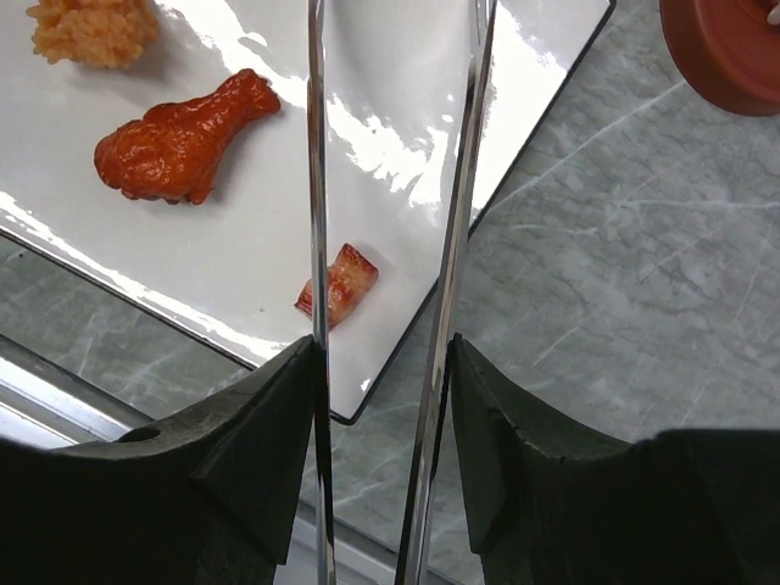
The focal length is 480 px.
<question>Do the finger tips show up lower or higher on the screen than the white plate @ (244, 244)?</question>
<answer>In the picture, the finger tips appear lower than the white plate @ (244, 244).</answer>
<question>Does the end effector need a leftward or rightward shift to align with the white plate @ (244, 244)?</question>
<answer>Should be left.</answer>
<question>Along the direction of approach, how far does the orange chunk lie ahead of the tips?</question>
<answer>About 8.9 cm, forward only.</answer>
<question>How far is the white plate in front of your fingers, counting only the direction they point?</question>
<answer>I'd say 6.5 cm.</answer>
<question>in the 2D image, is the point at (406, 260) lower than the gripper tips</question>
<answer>No.</answer>
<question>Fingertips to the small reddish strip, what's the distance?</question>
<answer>I'd put it at 5.1 cm.</answer>
